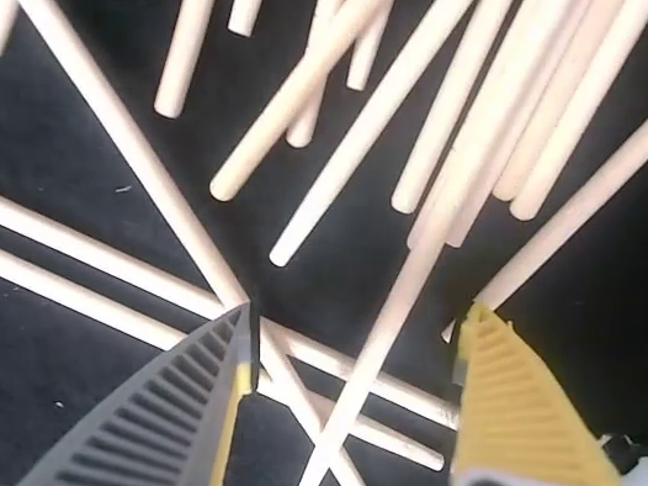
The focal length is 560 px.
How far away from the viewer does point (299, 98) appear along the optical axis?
12.2cm

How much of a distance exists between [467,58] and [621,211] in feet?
0.164

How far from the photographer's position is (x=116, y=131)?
130 millimetres

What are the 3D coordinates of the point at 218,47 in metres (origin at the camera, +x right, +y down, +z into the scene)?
(-0.024, -0.044, 0.125)

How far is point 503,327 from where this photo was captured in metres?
0.117

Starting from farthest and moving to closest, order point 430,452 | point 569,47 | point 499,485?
point 430,452 → point 569,47 → point 499,485

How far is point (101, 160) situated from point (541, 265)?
10.9 centimetres

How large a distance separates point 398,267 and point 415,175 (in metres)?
0.024

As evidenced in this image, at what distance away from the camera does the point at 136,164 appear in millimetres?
132

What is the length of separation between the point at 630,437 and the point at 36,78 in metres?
0.173

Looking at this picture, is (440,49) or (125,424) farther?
(440,49)

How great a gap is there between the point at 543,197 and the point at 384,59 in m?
0.047

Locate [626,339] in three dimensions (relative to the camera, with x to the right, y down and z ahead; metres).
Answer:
(0.073, 0.023, 0.138)

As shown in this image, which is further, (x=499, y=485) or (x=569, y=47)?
(x=569, y=47)

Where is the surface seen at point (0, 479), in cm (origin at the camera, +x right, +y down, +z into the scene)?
(-10.0, 7.3, 17.2)

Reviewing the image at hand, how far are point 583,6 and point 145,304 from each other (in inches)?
4.84

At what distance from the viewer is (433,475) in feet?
0.511

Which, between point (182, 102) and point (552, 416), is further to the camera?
point (182, 102)

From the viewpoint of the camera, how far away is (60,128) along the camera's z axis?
0.136 meters

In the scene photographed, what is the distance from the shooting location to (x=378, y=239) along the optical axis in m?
0.135

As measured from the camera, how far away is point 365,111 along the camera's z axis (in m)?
0.122

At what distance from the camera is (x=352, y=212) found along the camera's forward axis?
0.439 feet

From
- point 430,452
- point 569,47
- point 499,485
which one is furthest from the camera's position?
point 430,452
